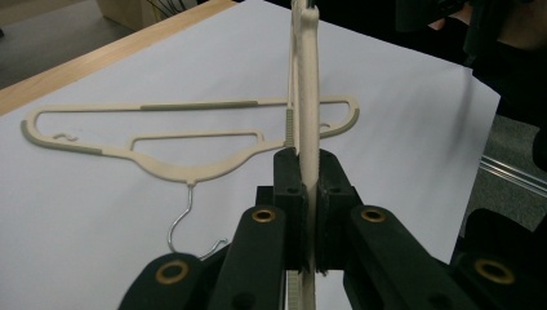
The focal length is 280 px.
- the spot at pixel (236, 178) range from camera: 0.294 m
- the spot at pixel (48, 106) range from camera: 0.351 m
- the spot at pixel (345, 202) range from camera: 0.076 m
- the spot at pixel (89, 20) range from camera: 1.773 m
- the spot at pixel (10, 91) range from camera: 0.402 m
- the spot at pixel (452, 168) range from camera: 0.313 m
